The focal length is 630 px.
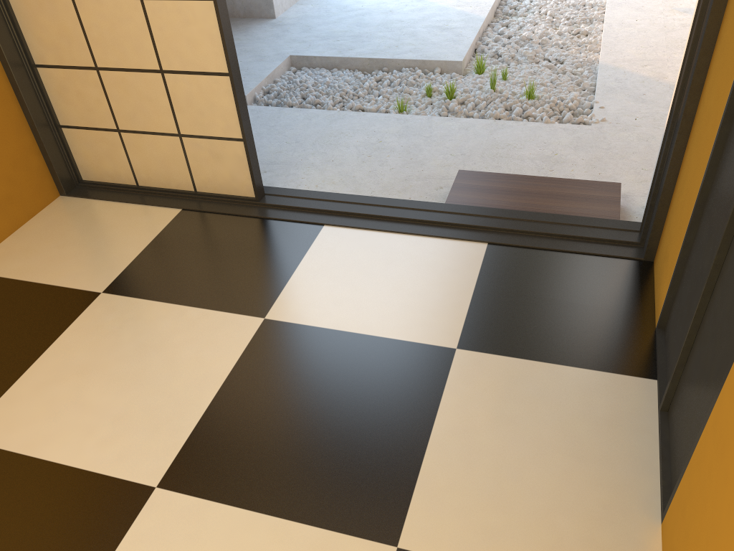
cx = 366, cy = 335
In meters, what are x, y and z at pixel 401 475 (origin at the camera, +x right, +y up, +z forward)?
(0.09, -0.36, 1.65)

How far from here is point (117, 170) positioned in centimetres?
286

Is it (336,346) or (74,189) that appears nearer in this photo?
(336,346)

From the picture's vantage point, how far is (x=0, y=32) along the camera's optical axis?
8.07ft

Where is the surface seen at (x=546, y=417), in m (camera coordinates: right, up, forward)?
(0.50, -0.23, 1.76)

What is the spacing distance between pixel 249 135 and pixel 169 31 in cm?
46

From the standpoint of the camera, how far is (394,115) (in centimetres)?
363

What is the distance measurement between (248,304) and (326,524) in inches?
36.8

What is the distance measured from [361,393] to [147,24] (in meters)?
1.61

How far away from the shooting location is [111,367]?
203 cm

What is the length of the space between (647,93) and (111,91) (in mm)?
2857

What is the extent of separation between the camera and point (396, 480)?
5.38ft

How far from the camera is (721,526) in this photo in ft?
3.47

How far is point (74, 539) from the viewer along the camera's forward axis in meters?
1.58

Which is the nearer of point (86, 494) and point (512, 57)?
point (86, 494)

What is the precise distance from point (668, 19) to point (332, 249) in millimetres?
3636

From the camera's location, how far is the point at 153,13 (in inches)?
90.7

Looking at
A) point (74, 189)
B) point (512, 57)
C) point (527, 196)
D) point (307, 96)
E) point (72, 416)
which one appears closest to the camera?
point (72, 416)

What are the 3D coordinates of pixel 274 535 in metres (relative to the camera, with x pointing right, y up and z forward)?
(-0.23, -0.49, 1.55)

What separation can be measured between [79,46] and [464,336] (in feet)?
6.22

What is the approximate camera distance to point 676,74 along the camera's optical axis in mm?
3773

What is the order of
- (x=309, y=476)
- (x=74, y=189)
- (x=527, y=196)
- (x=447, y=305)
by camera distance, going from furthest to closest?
(x=74, y=189) → (x=527, y=196) → (x=447, y=305) → (x=309, y=476)

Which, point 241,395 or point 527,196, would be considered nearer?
point 241,395
